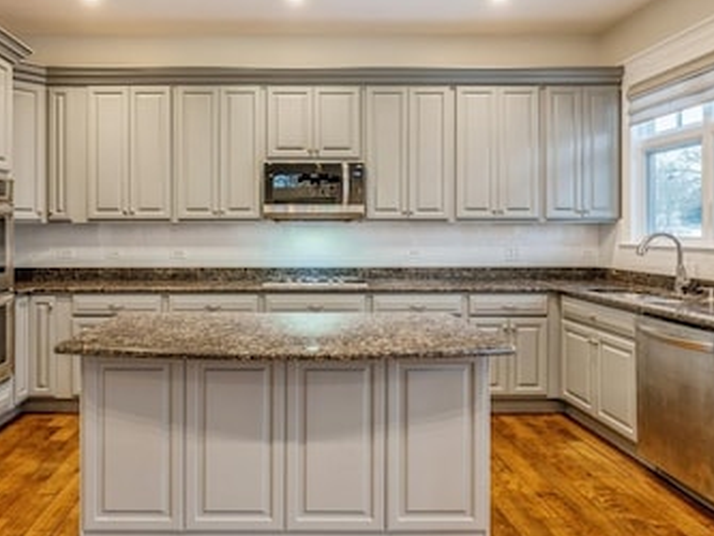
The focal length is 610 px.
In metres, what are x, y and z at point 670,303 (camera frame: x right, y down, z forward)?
(1.74, 0.18, 3.68)

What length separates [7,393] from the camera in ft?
12.8

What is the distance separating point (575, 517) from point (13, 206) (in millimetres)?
3958

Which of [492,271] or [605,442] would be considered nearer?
[605,442]

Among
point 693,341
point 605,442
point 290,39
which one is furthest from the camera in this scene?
point 290,39

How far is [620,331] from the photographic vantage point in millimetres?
3925

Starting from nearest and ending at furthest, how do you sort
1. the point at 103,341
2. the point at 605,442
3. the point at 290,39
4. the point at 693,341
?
the point at 103,341
the point at 693,341
the point at 605,442
the point at 290,39

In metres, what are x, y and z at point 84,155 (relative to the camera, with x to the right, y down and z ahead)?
(-2.15, -0.89, 4.50)

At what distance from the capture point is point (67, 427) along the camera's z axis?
162 inches

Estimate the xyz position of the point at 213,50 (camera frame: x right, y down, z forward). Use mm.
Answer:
(-1220, -1835, 4885)

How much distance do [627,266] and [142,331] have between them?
154 inches

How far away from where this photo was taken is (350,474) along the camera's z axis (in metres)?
2.45

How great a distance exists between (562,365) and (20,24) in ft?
16.3

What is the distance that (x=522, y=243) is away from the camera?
530 centimetres

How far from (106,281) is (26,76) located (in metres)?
1.70

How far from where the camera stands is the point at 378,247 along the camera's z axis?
17.0 ft

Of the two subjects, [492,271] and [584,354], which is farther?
[492,271]

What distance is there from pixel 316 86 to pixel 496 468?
9.79ft

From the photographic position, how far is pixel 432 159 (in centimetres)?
487

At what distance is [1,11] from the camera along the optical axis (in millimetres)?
4201

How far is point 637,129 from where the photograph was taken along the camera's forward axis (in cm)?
491

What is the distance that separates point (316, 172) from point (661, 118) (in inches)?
101
